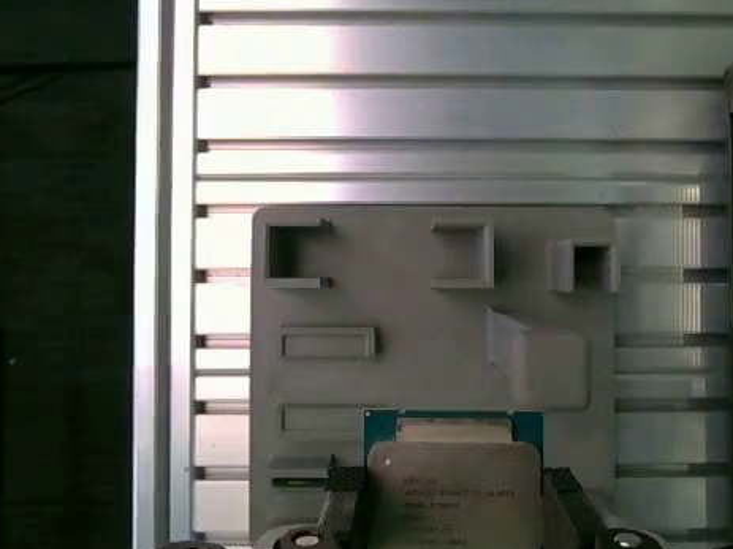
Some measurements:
Weighing the spot at [374, 480] against the spot at [488, 404] for camera distance, the nearer is the spot at [374, 480].
Of the spot at [702, 469] and the gripped cpu at pixel [450, 533], the more distant from the viewpoint is the spot at [702, 469].
In camera coordinates, the spot at [220, 233] has a depth of 15.4 inches.
Comparing how far the spot at [347, 214] and the spot at [8, 315] are from the camera, the farther is the spot at [8, 315].
The range from the camera to the spot at [163, 315] is 15.6 inches.
